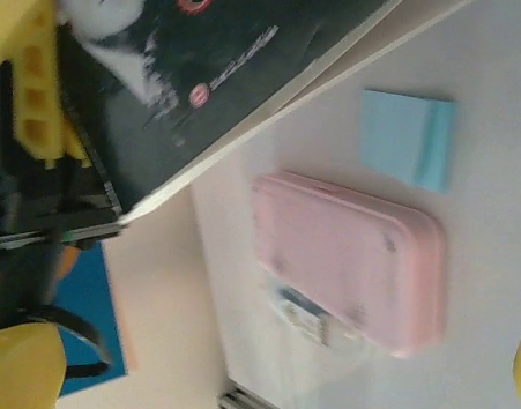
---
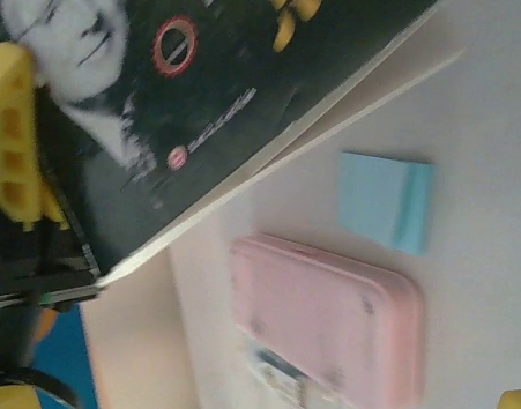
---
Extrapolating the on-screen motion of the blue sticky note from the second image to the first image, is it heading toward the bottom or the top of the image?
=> the top
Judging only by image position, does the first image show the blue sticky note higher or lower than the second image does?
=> higher
